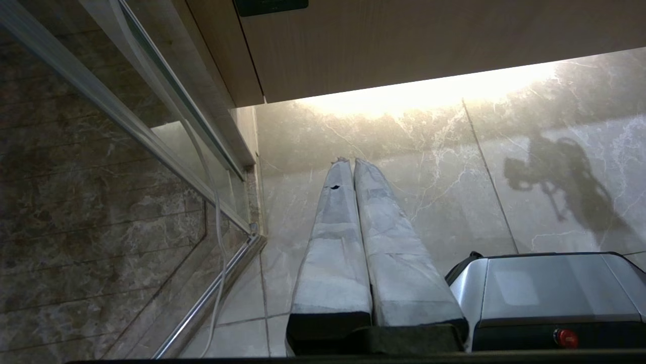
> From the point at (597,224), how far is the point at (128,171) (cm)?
roughly 117.2 centimeters
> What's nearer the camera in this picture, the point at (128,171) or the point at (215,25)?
the point at (215,25)
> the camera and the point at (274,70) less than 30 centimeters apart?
no
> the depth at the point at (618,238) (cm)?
roughly 78.4 centimeters
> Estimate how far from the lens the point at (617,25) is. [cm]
roughly 63.8 centimeters
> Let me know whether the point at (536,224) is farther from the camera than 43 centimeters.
yes
